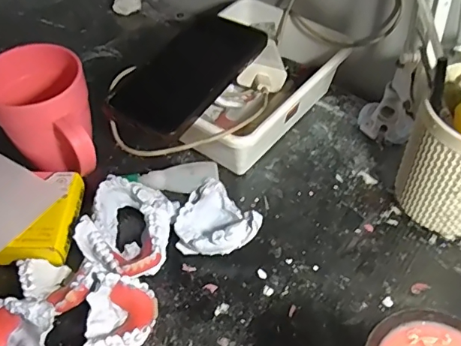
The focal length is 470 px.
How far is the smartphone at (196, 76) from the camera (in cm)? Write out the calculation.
Edges: (235, 21), (132, 126)
Physical span across the line of sight ≈ 13.6 cm
Span in the image = √((235 − 132)² + (126 − 21)²) = 147 px
Depth = focal length × physical span / span in the image = 470 × 13.6 / 147 = 43.5 cm
